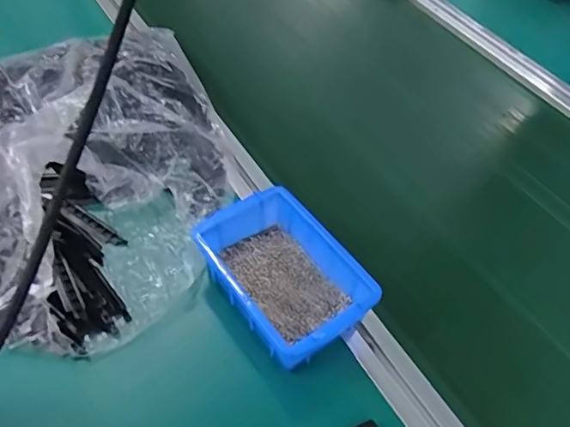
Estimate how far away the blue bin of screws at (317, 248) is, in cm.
46.3
